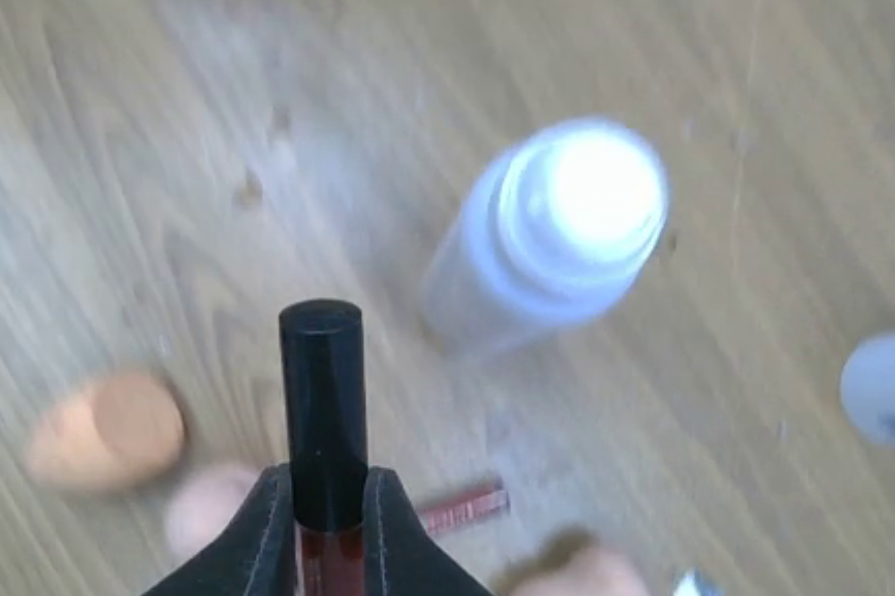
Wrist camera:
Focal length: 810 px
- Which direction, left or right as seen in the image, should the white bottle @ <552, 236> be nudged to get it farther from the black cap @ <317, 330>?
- right
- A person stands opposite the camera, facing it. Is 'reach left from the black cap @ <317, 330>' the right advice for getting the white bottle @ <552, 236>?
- yes
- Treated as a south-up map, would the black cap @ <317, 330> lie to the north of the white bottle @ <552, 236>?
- yes
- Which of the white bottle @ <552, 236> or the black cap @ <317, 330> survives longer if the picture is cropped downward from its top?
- the black cap
